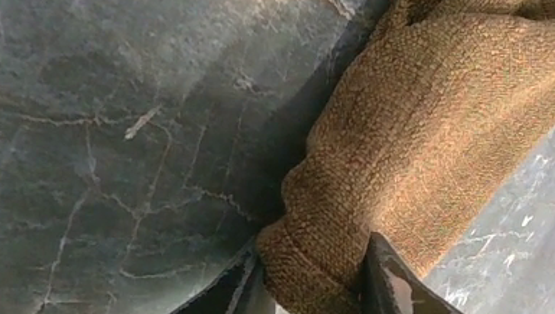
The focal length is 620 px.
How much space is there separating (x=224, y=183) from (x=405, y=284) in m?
0.04

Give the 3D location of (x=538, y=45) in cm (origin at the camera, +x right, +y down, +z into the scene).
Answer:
(6.3, -2.7, 14.7)

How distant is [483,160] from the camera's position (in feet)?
0.56

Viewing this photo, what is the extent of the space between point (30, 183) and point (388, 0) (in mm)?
86

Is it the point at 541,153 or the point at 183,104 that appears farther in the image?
the point at 541,153

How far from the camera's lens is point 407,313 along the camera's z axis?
0.09 metres

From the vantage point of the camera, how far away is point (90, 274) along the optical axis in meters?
0.12

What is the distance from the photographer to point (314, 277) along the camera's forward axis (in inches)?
4.96

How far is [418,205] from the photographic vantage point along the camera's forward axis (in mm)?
154

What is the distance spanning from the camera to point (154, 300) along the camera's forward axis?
0.14 meters

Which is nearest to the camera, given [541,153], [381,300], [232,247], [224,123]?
[381,300]

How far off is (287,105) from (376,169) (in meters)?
0.02

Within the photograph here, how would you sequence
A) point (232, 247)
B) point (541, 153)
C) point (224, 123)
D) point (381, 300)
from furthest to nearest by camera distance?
point (541, 153), point (232, 247), point (224, 123), point (381, 300)

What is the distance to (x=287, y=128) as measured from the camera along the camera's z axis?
138 millimetres

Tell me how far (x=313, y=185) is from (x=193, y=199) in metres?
0.02

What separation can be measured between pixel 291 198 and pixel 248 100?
0.86 inches

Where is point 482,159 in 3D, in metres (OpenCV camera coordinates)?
(0.056, 0.001, 0.168)

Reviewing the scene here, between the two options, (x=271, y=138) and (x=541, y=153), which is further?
(x=541, y=153)

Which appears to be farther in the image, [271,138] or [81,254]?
[271,138]

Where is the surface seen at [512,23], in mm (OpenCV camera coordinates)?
(53, -30, 138)

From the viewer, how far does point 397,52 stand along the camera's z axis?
0.13 m

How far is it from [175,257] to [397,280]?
0.157ft

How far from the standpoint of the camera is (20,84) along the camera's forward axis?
3.60 inches
